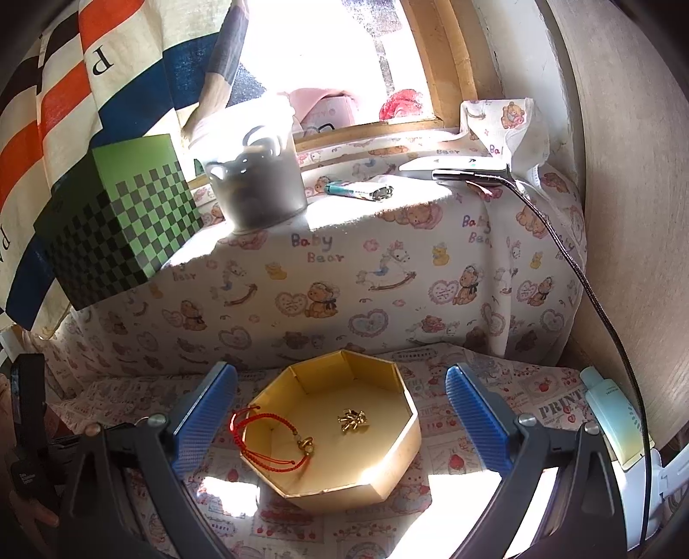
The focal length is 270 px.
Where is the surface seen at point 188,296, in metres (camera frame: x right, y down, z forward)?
(-0.145, 0.006, 0.218)

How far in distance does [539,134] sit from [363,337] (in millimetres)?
266

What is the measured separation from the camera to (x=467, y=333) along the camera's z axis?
24.5 cm

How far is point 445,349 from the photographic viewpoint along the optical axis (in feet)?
0.785

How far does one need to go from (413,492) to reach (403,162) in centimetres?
29.9

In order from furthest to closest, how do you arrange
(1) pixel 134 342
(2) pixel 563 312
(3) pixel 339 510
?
(1) pixel 134 342
(2) pixel 563 312
(3) pixel 339 510

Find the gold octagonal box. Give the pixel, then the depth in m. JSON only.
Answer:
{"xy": [387, 456], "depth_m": 0.120}

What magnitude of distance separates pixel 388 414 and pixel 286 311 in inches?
4.85

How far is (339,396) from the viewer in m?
0.216

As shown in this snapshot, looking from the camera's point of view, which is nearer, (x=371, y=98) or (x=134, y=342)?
(x=134, y=342)

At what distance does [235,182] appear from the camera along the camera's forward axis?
18.2 centimetres

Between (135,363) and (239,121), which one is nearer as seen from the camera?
(239,121)

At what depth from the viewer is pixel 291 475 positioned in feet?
0.514

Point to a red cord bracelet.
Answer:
(267,443)

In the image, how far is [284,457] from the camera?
0.173 m

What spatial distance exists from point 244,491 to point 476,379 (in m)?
0.188

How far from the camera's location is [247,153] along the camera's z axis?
0.169m

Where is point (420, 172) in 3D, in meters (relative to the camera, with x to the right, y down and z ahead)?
(0.066, -0.100, 0.202)

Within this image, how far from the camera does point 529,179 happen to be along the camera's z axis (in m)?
0.168
